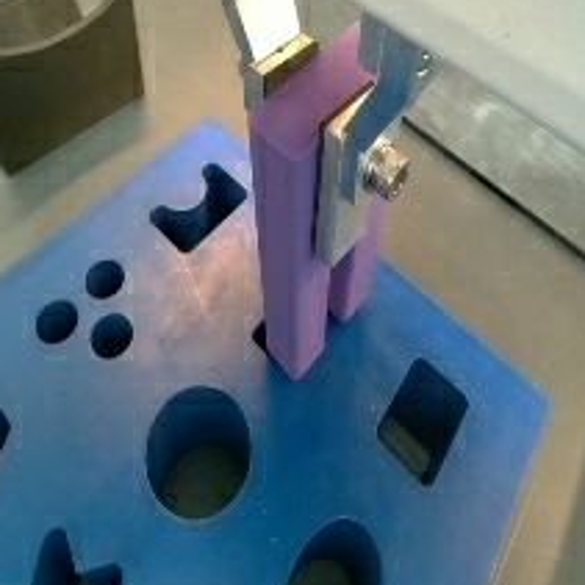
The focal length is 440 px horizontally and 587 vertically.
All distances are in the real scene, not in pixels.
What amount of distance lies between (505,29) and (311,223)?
0.081 meters

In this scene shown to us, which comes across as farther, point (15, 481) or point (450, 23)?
point (15, 481)

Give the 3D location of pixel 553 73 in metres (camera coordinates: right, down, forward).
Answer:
(0.037, -0.023, 0.062)

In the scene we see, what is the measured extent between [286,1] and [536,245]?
0.278m

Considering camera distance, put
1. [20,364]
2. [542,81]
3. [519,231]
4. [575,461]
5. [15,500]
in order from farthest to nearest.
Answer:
[519,231]
[575,461]
[20,364]
[15,500]
[542,81]

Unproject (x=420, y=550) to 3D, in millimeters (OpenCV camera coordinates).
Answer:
(50, 75, 169)

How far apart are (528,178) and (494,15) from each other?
31.9 cm

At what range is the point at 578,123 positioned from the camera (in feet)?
0.205

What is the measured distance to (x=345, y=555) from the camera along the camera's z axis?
0.195m

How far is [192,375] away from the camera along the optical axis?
192 millimetres

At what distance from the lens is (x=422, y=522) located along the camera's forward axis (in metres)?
0.174

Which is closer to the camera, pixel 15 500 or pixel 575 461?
pixel 15 500

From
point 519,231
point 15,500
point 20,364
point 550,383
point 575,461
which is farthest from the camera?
point 519,231

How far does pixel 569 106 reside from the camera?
62mm

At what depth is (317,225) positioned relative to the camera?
0.141 metres

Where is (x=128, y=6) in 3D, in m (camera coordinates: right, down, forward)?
(-0.122, -0.160, 0.319)

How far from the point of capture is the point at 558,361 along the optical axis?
0.924ft

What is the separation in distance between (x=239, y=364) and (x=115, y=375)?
0.180 ft

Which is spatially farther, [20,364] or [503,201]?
[503,201]

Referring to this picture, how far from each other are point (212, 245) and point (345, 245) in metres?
0.102

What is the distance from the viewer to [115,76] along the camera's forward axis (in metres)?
0.336

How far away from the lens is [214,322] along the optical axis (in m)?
0.206
